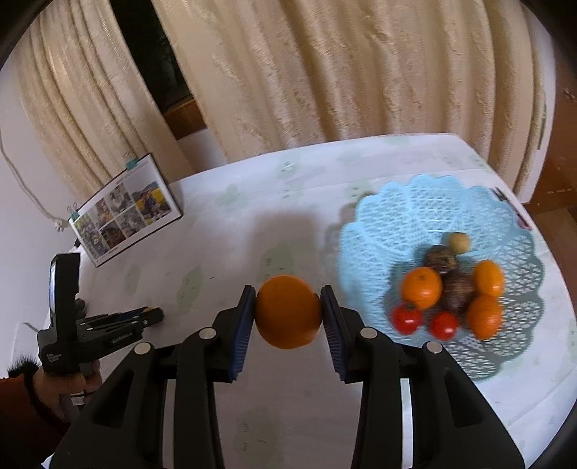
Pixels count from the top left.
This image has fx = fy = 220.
| distance pixel 159,185 to pixel 214,283 (inches) | 9.3 |
| farther-by pixel 410,247 vs the orange near 288,312 (inches) | 4.5 |
| pixel 386,119 camera distance (inches) | 19.5 |
| pixel 386,119 to the orange near 288,312 dist (inches) | 23.4 |
| nearer to lens (pixel 262,170 / the pale blue lattice basket near 414,209) | pale blue lattice basket near 414,209 |
| closer to camera (pixel 249,89 vs pixel 214,283) | pixel 214,283 |
| farther from viewpoint pixel 159,185 vs pixel 322,424 | pixel 159,185 |
| range the pale blue lattice basket near 414,209 to pixel 410,247 (inches) | 1.7 |
